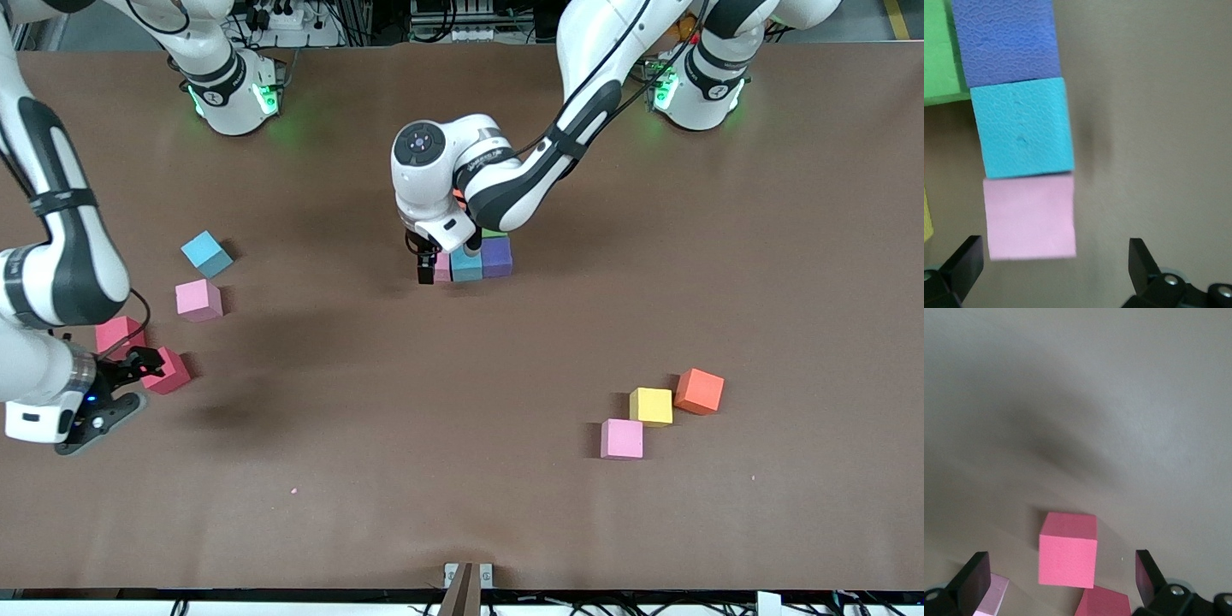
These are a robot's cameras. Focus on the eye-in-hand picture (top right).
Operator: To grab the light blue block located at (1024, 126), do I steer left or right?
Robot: Left for the light blue block located at (1024, 126).
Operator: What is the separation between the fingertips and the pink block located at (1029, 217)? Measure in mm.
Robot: I estimate 29 millimetres.
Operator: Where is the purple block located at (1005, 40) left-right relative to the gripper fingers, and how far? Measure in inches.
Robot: 1 inch to the left to line up with the purple block located at (1005, 40).
